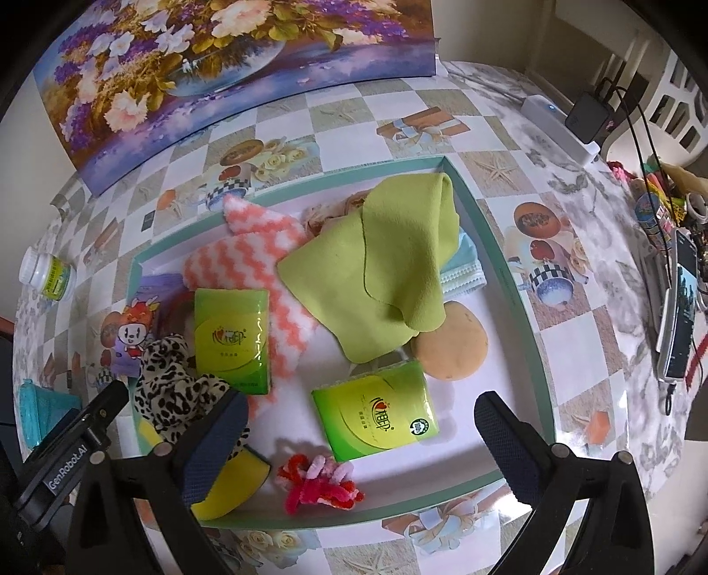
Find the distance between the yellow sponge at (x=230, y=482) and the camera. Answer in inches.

5.1 in

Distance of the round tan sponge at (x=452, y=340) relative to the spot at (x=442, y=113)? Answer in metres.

0.257 m

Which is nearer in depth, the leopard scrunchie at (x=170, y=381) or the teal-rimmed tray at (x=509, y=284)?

the leopard scrunchie

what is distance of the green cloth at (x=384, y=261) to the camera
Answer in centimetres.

13.0 cm

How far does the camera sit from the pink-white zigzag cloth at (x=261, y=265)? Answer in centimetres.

17.0 cm

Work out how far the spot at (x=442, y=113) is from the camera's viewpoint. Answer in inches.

9.4 in

